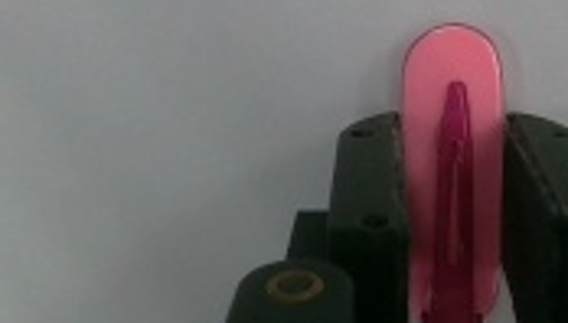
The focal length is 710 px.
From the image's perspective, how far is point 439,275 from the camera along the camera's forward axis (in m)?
0.08

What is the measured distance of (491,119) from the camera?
84 millimetres

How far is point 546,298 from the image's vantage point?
2.82 inches

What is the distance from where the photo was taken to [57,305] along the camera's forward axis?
0.12 meters

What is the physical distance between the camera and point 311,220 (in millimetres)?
85

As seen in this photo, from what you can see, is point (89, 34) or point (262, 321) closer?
point (262, 321)

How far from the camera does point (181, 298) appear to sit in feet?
0.39

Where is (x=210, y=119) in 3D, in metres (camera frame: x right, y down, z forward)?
(-0.011, -0.007, 0.114)

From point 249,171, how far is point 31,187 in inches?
1.41

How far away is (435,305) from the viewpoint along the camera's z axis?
0.08 meters

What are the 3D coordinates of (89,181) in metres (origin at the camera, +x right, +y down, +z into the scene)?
(-0.030, 0.003, 0.119)

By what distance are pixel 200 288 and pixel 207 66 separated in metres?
0.04

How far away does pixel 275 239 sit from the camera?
0.374ft

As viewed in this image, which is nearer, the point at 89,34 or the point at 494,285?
the point at 494,285

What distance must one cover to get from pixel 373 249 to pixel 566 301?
20mm

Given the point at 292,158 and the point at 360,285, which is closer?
the point at 360,285

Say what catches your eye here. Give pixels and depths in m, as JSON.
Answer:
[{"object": "pink clip", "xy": [452, 96], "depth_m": 0.084}]

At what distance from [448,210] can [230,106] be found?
0.04m
